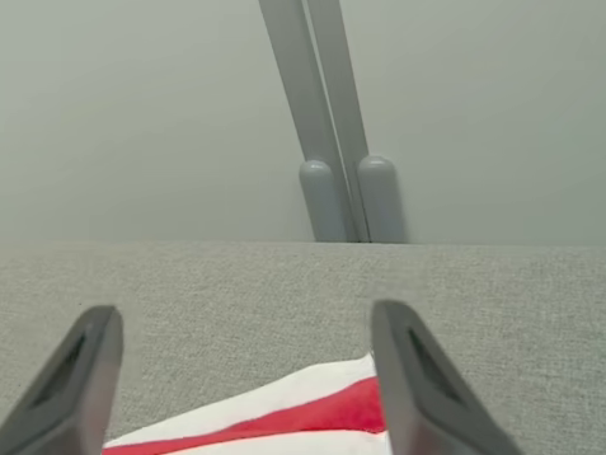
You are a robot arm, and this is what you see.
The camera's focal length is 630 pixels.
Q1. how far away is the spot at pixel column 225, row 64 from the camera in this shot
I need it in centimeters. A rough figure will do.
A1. around 67 centimetres

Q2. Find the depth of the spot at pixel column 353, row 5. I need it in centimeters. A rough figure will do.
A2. around 60 centimetres

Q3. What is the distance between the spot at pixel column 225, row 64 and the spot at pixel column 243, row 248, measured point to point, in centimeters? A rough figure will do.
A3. around 32 centimetres

